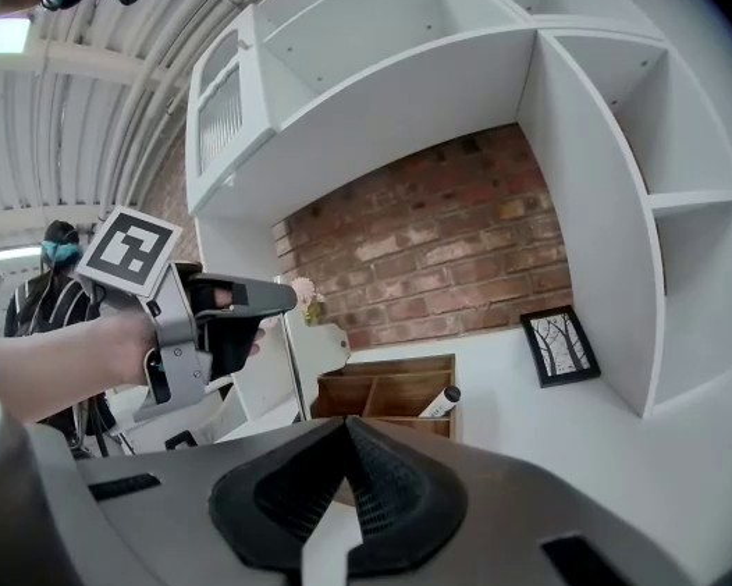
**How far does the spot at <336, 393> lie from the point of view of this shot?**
It's roughly 28.7cm from the lens.

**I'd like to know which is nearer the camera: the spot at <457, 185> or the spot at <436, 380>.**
The closer one is the spot at <436, 380>.

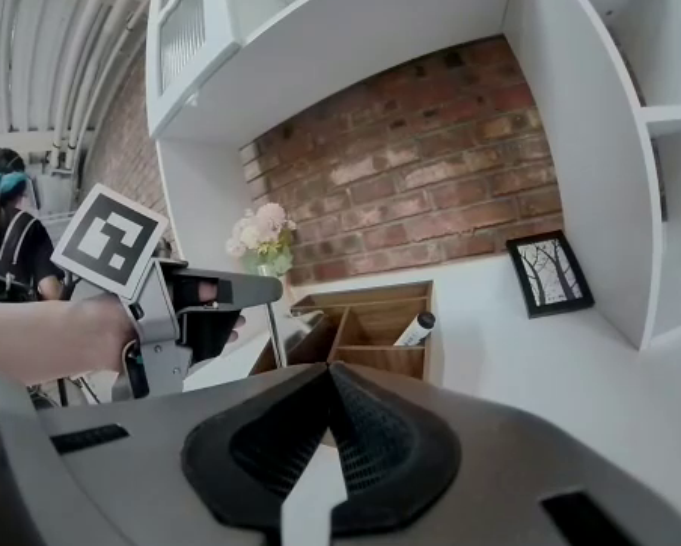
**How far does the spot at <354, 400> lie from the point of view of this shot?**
It's roughly 8.7cm from the lens.

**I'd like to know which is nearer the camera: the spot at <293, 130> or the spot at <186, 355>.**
The closer one is the spot at <186, 355>.

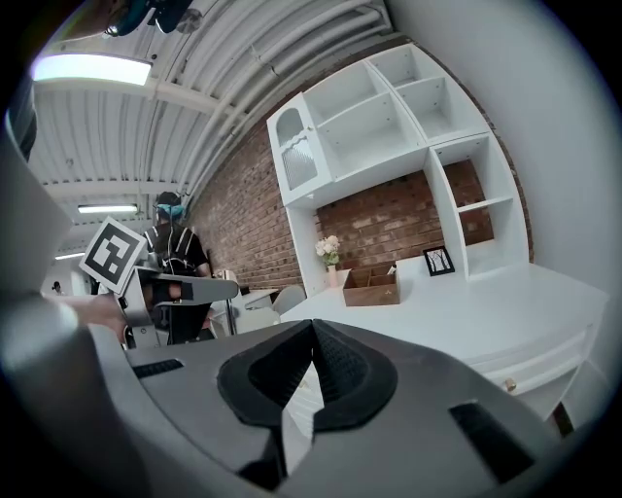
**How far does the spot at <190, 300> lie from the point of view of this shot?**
It's roughly 13.4cm from the lens.

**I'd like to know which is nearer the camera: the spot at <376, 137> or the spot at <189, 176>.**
The closer one is the spot at <376, 137>.

